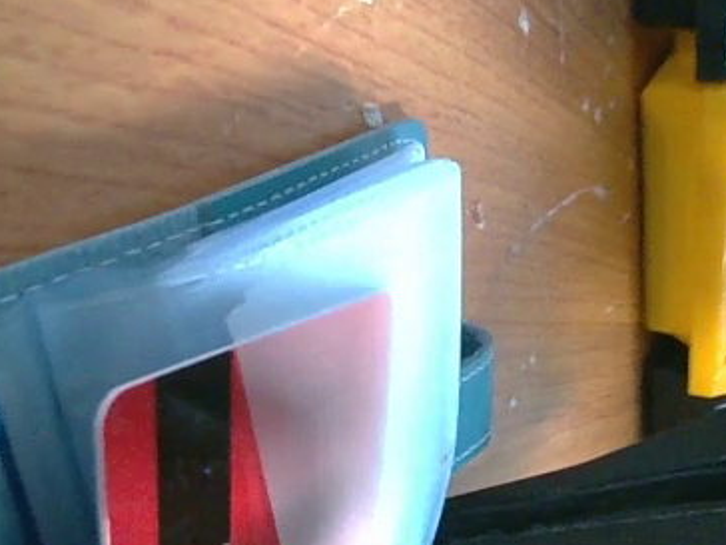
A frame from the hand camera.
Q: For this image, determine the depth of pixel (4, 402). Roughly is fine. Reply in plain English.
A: Roughly 7 centimetres from the viewpoint.
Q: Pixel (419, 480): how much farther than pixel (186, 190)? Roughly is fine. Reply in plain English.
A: Around 2 centimetres deeper.
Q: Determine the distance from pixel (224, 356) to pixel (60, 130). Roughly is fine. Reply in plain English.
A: That's roughly 3 centimetres.
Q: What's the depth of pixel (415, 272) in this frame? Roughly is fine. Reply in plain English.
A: I'd estimate 11 centimetres.
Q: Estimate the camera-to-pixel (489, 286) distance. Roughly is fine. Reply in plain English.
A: It's 18 centimetres away.
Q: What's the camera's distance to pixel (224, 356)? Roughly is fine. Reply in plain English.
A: 8 centimetres, roughly.
